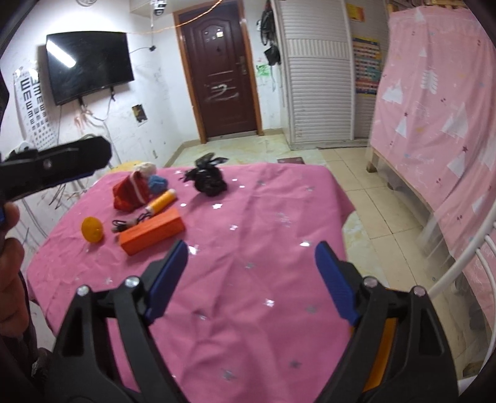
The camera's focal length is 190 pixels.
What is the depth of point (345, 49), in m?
1.33
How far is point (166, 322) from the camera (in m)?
0.13
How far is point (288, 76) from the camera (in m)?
1.58
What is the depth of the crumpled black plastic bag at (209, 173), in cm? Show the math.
Real size ~ 6.5 cm
Endpoints: (198, 192), (221, 157)
Size in pixels = sqrt((221 - 198)**2 + (192 - 157)**2) = 42 px
Depth = focal length * real size / size in pixels = 190 * 6.5 / 42 = 29.4 cm
